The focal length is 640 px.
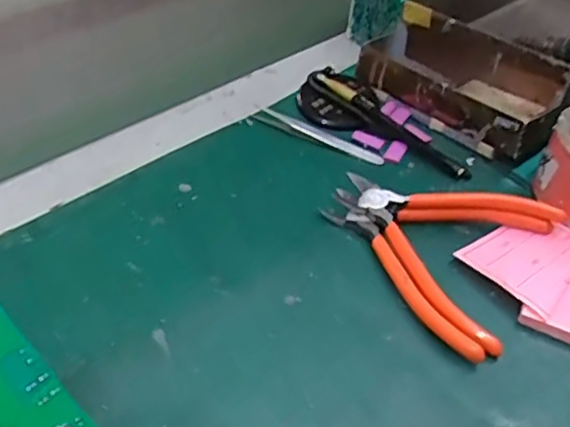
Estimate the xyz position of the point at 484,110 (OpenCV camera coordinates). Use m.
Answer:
(0.149, -0.077, 0.481)

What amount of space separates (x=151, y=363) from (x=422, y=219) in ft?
0.671

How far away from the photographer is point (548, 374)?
1.186 feet

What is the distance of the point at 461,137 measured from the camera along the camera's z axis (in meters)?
0.502

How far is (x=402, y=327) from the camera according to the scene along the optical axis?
0.379 m

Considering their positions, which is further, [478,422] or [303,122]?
[303,122]

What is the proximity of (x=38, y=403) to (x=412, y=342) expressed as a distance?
8.19 inches

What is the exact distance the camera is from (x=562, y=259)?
0.415 m

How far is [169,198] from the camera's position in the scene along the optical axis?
44.3 cm

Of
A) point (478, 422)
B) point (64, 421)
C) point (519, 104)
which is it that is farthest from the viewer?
point (519, 104)

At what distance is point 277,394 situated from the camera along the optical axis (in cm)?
34.1

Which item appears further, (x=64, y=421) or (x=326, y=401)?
(x=326, y=401)

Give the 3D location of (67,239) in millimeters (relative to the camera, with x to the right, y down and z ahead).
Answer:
(-138, 17, 404)

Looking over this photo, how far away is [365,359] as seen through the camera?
360mm

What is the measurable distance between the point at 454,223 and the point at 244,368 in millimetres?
185

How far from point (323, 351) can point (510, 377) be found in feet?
0.340

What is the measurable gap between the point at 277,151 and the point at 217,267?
129 mm

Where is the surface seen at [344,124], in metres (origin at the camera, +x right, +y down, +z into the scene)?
(0.048, -0.072, 0.519)

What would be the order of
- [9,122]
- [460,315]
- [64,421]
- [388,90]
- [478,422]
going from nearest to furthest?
[64,421], [478,422], [460,315], [388,90], [9,122]

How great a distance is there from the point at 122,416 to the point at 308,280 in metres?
0.137

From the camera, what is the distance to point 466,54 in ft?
1.770

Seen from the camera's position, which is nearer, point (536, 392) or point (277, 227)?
point (536, 392)

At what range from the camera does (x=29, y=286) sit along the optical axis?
377mm
